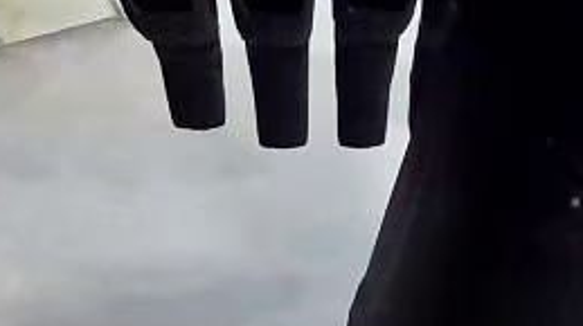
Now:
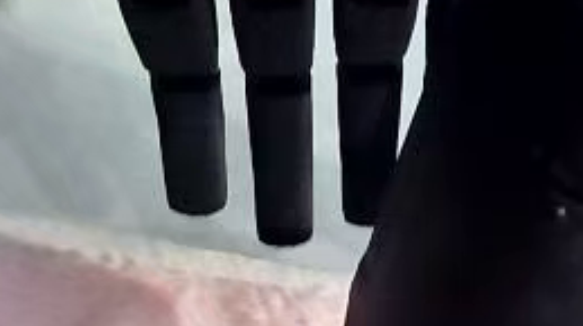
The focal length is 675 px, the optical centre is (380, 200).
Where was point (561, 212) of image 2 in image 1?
on the gripper
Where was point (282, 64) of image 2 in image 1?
on the gripper
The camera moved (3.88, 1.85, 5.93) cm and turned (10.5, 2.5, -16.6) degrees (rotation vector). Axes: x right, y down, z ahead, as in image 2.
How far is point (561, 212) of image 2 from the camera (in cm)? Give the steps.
Match in image 1: it moves with the camera, so can't triangulate
Estimated depth ≈ 4.9 cm
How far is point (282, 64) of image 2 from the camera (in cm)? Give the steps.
Match in image 1: it moves with the camera, so can't triangulate
Estimated depth ≈ 13.4 cm
